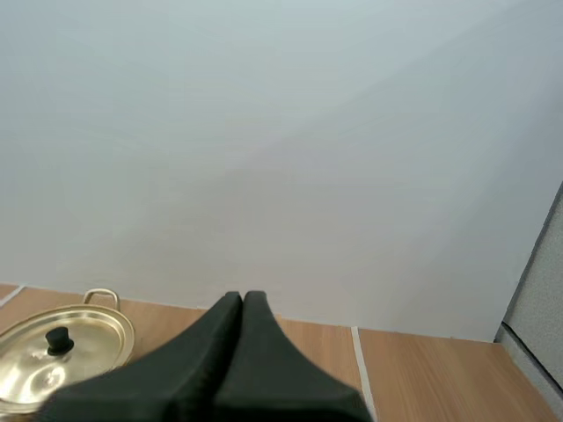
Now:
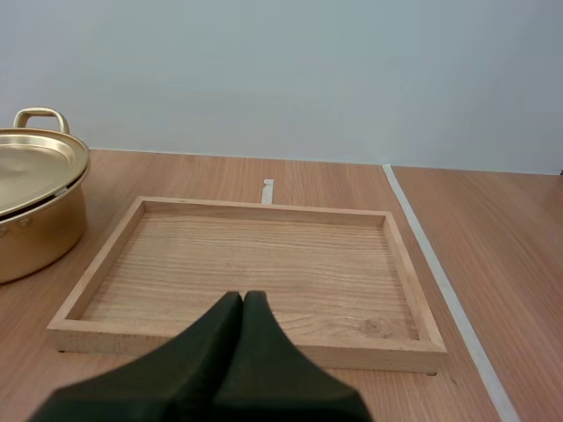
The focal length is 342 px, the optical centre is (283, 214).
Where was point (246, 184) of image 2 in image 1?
hidden
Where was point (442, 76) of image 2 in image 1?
[392, 271]
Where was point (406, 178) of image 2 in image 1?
[368, 343]
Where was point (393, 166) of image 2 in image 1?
[359, 329]
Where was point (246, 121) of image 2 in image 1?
[247, 290]
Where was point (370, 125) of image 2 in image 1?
[341, 299]
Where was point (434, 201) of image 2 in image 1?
[386, 368]
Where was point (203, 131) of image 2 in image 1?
[214, 294]
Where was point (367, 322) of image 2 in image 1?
out of view
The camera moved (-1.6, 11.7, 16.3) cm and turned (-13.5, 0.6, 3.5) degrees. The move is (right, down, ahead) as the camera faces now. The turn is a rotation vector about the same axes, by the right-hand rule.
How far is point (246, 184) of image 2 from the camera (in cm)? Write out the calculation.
In image 1: hidden, so can't triangulate
Depth by eye ≈ 42.1 cm
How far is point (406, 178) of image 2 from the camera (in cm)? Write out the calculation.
In image 1: (368, 343)
Lens distortion: small
Corrected for the turn = (368, 343) rotated by (13.5, -0.6, -3.5) degrees = (364, 252)
Disparity in y = 252 − 178 = 74 px
Pixels from centre = 252 − 214 = 38 px
Depth = (focal length × move down − pixels from centre × move ahead) / disparity = (342 × 11.7 − 38 × 16.3) / 74 = (4001.4 − 619.4) / 74 = 3382 / 74 = 45.7 cm
